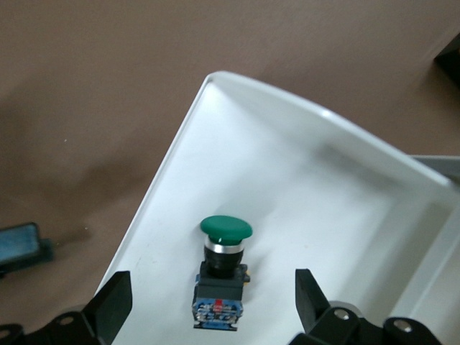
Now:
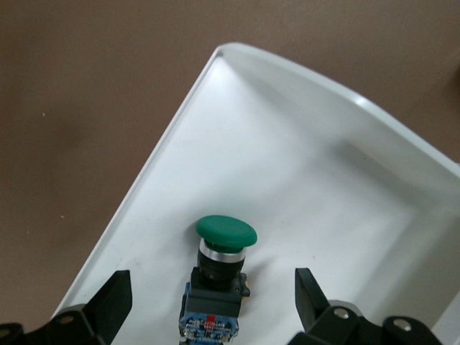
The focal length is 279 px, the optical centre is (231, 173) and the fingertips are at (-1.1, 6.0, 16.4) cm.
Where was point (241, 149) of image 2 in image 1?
[235, 158]
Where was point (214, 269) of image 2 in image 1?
[218, 260]
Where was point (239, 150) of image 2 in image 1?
[233, 159]
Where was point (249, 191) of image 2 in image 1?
[245, 193]
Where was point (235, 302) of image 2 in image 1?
[238, 287]
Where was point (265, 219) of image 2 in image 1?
[261, 216]
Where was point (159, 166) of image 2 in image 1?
[167, 177]
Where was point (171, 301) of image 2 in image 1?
[184, 290]
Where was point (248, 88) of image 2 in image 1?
[237, 106]
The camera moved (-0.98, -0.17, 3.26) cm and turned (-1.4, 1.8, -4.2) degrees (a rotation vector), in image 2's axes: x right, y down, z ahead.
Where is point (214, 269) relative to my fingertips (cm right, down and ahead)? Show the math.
Match in image 1: (218, 260)
Lens distortion: small
Corrected for the turn = (218, 260) rotated by (1.4, -1.8, 4.2) degrees = (203, 251)
Shift in y = 251 - 269 = -18 px
Pixels from centre = 251 - 173 = 78 px
Depth = (focal length * move down - pixels from centre * move ahead) / shift = (279 * (-0.17) - 78 * 3.26) / (-18) = (-47.43 - 254.28) / (-18) = -301.71 / (-18) = 16.8 cm
Right of the camera = (x - centre x) * depth / focal length = (214 - 231) * 16.8 / 279 = -1.0 cm
Down from the camera = (y - centre y) * depth / focal length = (269 - 173) * 16.8 / 279 = 5.8 cm
From the fingertips = (right, down, depth) - fingertips = (-1.0, 5.8, 16.8) - (-1.1, 6.0, 16.4) = (0.1, -0.2, 0.4) cm
If I closed now, would that point be between the fingertips? yes
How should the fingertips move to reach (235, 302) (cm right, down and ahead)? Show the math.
Match in image 1: (238, 287)
Lens distortion: small
Corrected for the turn = (238, 287) rotated by (1.4, -1.8, 4.2) degrees = (221, 279)
Shift in y = 279 - 302 = -23 px
Pixels from centre = 279 - 173 = 106 px
Depth = (focal length * move down - pixels from centre * move ahead) / shift = (279 * (-0.17) - 106 * 3.26) / (-23) = (-47.43 - 345.56) / (-23) = -392.99 / (-23) = 17.1 cm
Right of the camera = (x - centre x) * depth / focal length = (235 - 231) * 17.1 / 279 = 0.2 cm
Down from the camera = (y - centre y) * depth / focal length = (302 - 173) * 17.1 / 279 = 7.9 cm
From the fingertips = (right, down, depth) - fingertips = (0.2, 7.9, 17.1) - (-1.1, 6.0, 16.4) = (1.3, 1.9, 0.7) cm
If I closed now, would that point be between the fingertips? no
